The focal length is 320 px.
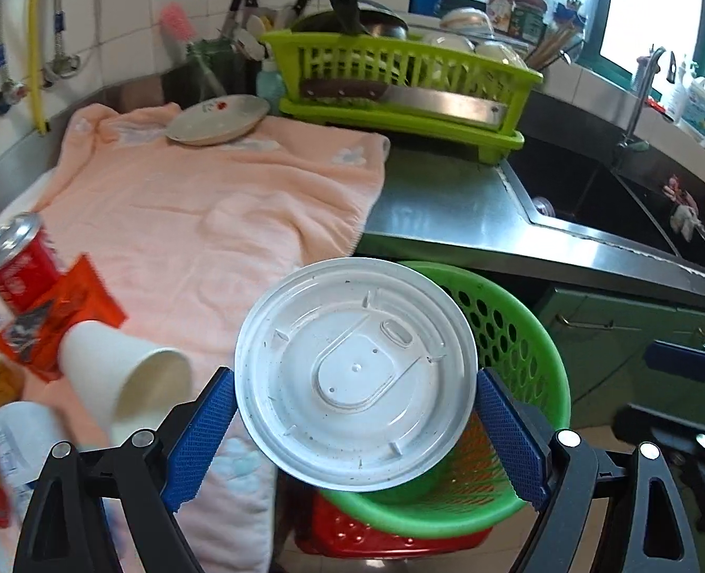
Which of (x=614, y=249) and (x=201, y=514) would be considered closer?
(x=201, y=514)

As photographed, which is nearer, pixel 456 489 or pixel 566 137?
pixel 456 489

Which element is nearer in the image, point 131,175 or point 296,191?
point 296,191

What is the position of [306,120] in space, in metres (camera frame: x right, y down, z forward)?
(-0.070, -0.252, 0.445)

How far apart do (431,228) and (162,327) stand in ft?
0.927

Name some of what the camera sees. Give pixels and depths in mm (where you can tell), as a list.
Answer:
- orange wrapper [70, 311]
- plate [220, 119]: 483 mm
- pink towel [196, 217]: 314 mm
- lime dish rack [396, 80]: 397 mm
- paper cup [128, 374]: 132 mm
- white plastic lid [356, 372]: 125 mm

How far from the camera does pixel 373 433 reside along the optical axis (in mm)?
113

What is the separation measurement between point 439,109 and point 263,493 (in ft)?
1.608

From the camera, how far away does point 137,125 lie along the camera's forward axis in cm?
46.5

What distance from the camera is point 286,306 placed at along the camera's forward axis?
0.439ft

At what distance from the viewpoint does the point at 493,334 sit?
35.3cm

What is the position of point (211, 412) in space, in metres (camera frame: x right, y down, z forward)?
(-0.045, 0.041, 0.092)

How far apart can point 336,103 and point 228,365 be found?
393 millimetres

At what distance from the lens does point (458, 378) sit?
0.385ft

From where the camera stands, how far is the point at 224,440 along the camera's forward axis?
17.7 cm

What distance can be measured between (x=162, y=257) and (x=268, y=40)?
0.336 meters

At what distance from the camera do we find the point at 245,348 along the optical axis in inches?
4.79

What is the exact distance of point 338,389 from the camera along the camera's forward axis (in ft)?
0.396
